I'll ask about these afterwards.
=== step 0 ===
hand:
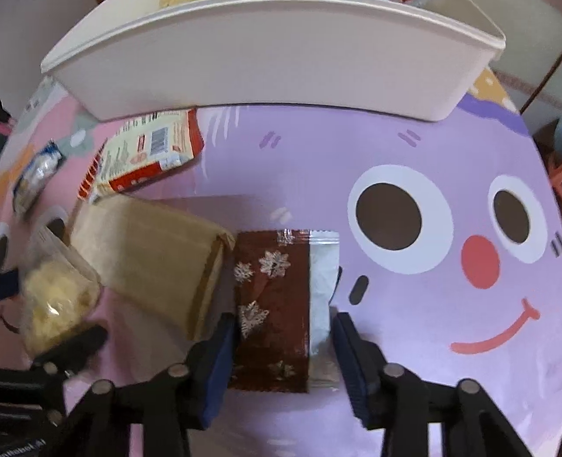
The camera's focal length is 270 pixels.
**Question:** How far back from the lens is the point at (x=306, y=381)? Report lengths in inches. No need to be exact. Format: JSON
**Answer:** {"estimate_in": 4}

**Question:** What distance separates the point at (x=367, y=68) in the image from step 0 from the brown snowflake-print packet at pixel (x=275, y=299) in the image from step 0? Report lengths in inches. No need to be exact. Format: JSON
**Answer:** {"estimate_in": 5}

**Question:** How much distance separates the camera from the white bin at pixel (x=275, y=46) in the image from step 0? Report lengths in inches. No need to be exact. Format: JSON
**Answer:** {"estimate_in": 5}

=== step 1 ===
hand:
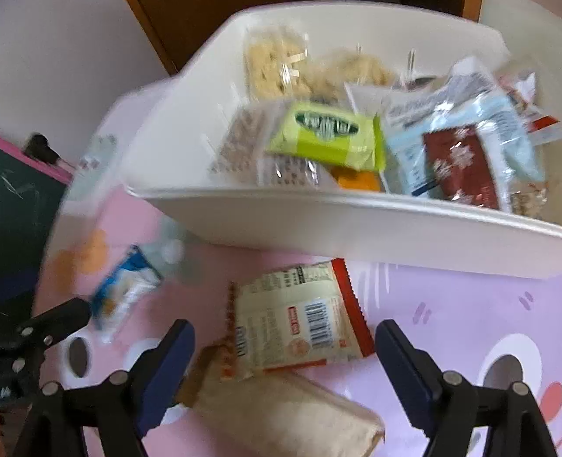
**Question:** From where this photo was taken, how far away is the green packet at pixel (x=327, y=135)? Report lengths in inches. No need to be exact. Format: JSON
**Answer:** {"estimate_in": 6}

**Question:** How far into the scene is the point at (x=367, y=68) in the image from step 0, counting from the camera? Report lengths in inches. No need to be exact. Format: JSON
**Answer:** {"estimate_in": 5}

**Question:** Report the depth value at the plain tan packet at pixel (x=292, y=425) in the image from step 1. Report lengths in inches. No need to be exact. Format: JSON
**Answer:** {"estimate_in": 5}

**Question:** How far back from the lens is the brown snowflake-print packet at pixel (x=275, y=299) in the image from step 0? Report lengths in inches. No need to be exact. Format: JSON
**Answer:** {"estimate_in": 4}

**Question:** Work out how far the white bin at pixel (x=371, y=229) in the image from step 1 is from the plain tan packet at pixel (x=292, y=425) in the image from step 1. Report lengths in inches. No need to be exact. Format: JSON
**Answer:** {"estimate_in": 5}

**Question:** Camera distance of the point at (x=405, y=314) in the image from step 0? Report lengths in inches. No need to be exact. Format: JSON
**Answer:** {"estimate_in": 5}

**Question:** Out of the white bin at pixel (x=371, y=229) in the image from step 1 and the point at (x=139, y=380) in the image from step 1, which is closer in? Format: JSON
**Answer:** {"estimate": "point at (x=139, y=380) in the image from step 1"}

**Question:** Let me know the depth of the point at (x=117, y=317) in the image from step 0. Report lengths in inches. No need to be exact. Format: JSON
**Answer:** {"estimate_in": 5}

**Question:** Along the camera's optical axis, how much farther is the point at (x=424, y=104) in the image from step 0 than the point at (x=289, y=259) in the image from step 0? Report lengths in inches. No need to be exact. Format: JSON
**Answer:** {"estimate_in": 1}

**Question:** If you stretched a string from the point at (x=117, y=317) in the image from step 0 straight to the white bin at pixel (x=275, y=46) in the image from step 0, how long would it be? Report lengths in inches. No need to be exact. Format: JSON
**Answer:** {"estimate_in": 7}

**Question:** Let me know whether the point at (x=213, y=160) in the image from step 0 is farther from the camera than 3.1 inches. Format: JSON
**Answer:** {"estimate": true}

